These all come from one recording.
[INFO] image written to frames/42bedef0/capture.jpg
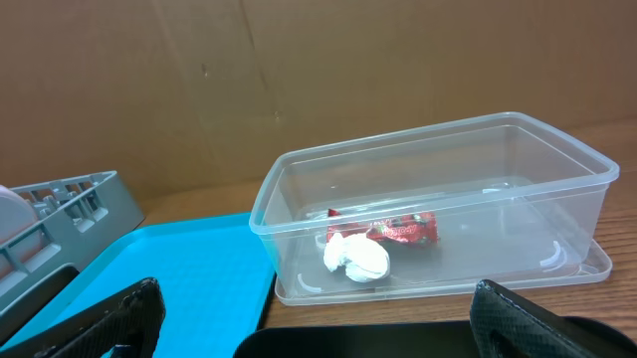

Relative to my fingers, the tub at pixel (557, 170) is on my right.
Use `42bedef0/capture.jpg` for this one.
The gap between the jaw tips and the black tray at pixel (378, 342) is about 18.6 cm.
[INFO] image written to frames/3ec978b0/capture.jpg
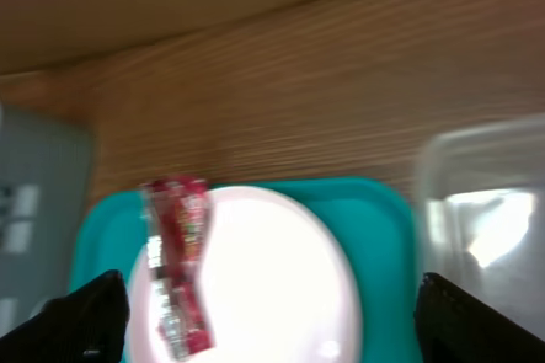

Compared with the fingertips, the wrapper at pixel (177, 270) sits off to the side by 7.2 cm to the left.
